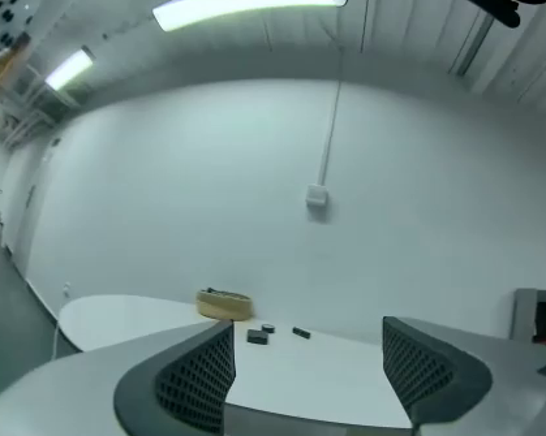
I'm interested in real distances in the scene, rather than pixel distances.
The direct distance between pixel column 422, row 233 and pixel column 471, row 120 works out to 926 millimetres.
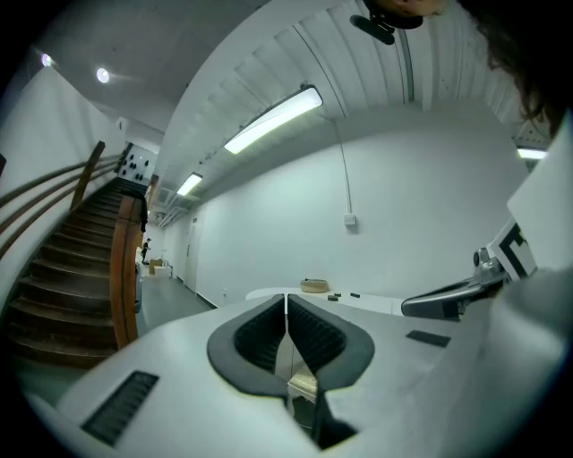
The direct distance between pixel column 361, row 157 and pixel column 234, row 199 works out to 2028 millimetres.
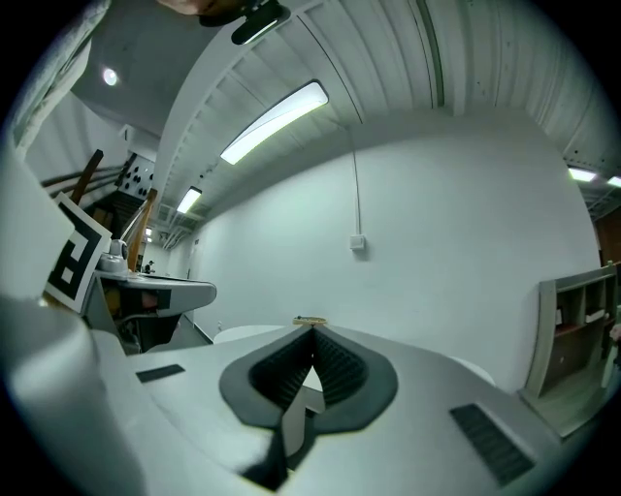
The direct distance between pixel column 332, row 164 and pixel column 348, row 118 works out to 580 millimetres.
